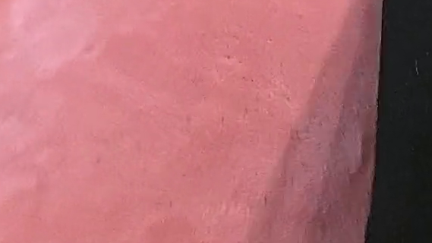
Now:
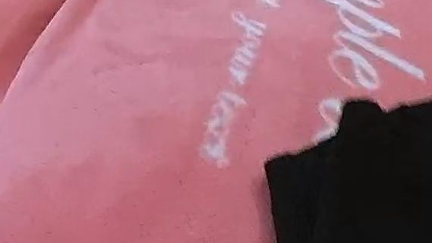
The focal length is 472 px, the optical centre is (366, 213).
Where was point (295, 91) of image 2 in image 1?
out of view
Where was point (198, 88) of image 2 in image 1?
out of view
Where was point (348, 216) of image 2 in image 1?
out of view
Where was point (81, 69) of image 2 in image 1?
out of view
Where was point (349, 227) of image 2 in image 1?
out of view
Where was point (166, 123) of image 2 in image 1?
out of view
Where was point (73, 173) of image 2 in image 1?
out of view
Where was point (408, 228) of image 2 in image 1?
out of view
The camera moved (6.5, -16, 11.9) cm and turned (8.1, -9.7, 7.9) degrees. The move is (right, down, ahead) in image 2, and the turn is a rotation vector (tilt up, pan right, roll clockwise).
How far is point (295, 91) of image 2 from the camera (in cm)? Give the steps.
Match in image 1: out of view, so can't triangulate
Depth ≈ 22.1 cm
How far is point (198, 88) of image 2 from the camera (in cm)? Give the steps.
Match in image 1: out of view, so can't triangulate
Depth ≈ 21.8 cm
